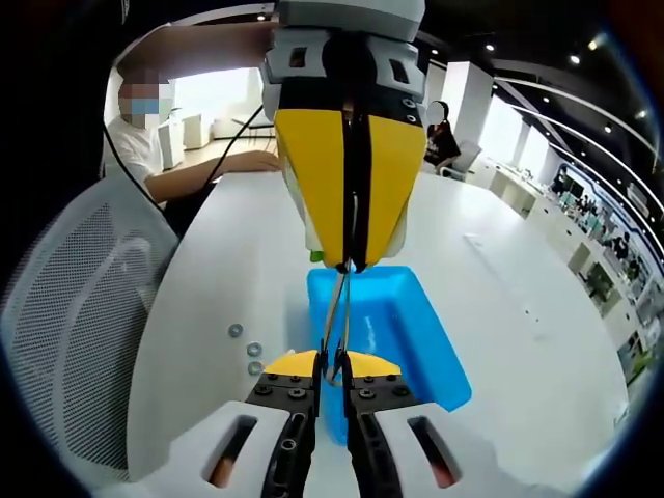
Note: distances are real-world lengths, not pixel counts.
The point at (188,343) lies at a distance from the point at (218,123) of about 179 in.
The scene depth at the point at (188,343) is 7 in.
In this photo, of the point at (203,189) and the point at (420,191), the one closer to the camera is the point at (203,189).
